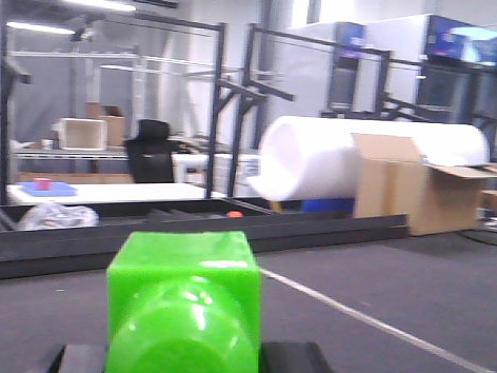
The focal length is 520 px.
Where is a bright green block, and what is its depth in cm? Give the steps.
Location: (183, 290)
Opposite edges: (106, 368), (257, 368)
Size in the image = 257 − 106 = 151 px
Physical size ≈ 2.9 cm
Distance = focal length × physical size / size in the image = 520 × 2.9 / 151 = 10.0 cm
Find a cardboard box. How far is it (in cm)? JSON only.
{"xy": [438, 197], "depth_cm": 179.2}
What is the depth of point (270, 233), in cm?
148.6
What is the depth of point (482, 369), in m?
0.823
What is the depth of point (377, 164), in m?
1.826
